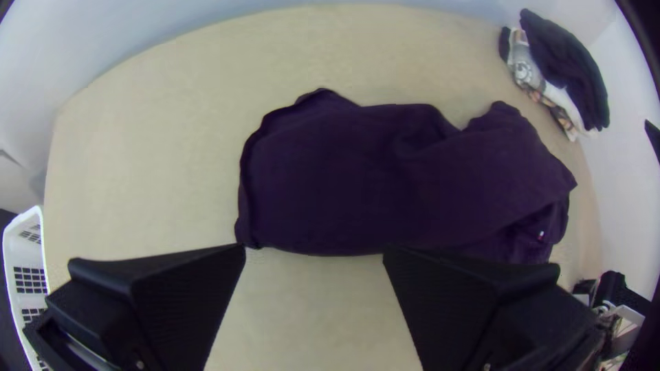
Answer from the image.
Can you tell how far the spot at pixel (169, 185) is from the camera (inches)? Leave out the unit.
9.3
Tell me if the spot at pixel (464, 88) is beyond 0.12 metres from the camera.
Yes.
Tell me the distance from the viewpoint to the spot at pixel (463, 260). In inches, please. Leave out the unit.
2.4
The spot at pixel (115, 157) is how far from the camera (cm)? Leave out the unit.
24.1
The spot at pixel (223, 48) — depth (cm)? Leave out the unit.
29.0
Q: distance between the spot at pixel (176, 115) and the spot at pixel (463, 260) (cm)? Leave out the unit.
32.0
